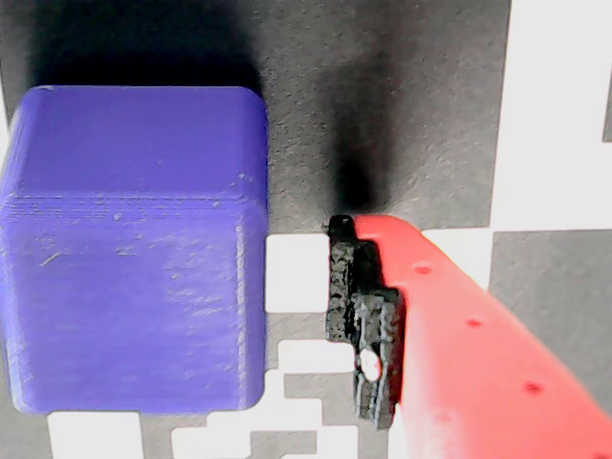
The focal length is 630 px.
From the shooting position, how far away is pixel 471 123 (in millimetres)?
57
